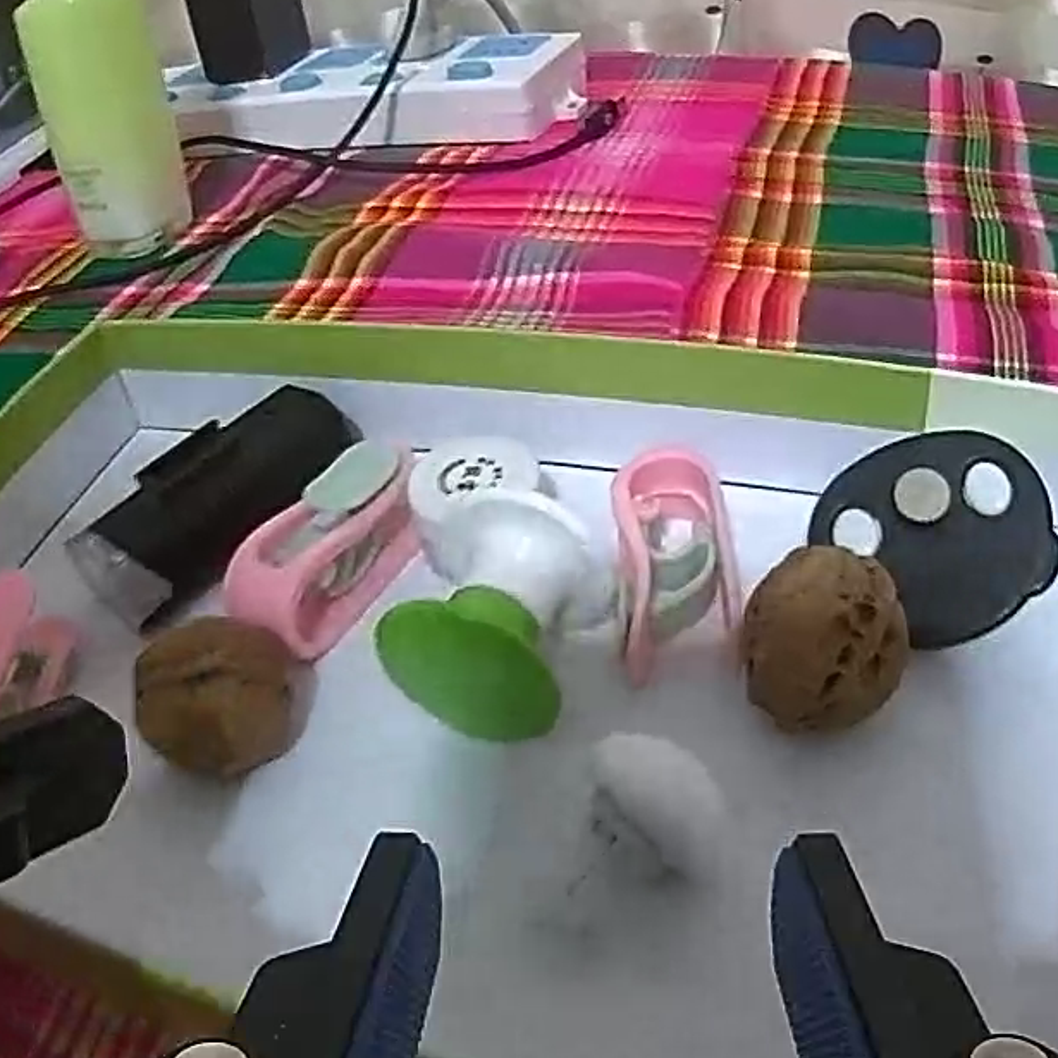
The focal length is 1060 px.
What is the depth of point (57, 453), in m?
0.236
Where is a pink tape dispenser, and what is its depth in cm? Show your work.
Location: (675, 551)
Edge pixels: (619, 569), (735, 559)
Size in the image = √((735 - 619)² + (569 - 559)²) = 116 px
Physical size ≈ 2.2 cm
Depth = focal length · physical size / size in the image = 1060 · 2.2 / 116 = 20.1 cm
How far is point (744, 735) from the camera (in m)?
0.180
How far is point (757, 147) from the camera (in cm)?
36.5
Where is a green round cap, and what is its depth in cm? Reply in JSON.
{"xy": [465, 659], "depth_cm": 17.0}
